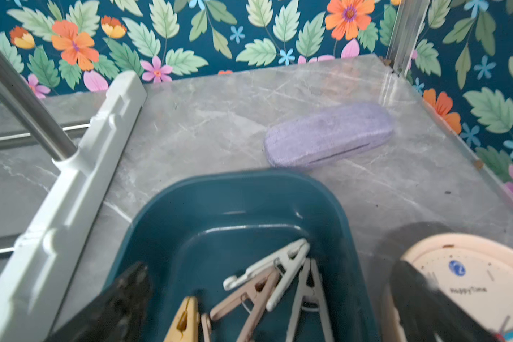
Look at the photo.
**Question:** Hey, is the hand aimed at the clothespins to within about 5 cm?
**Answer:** Nope

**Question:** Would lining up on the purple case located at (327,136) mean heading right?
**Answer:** Yep

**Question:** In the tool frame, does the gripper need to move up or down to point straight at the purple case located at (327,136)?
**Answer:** Down

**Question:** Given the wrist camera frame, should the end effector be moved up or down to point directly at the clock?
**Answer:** Down

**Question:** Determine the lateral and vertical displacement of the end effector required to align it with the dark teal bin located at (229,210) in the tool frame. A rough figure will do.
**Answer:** Left by 3 cm, then down by 7 cm

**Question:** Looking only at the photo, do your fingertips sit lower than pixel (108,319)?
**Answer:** Nope

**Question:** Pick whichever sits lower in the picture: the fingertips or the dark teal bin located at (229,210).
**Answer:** The fingertips

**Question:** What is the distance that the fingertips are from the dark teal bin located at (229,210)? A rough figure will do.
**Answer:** 13 cm

